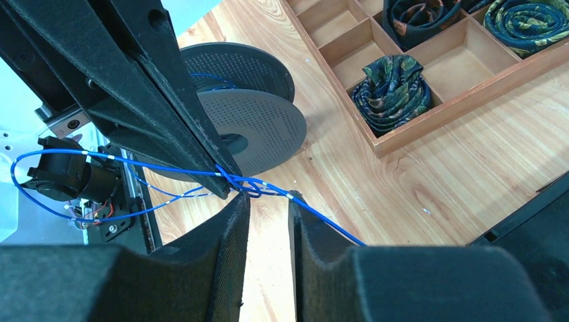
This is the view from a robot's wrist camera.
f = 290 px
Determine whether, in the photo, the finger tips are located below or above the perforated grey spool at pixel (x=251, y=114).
below
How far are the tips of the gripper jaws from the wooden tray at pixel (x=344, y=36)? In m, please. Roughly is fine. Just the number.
0.34
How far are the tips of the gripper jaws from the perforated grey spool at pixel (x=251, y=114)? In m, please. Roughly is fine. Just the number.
0.17
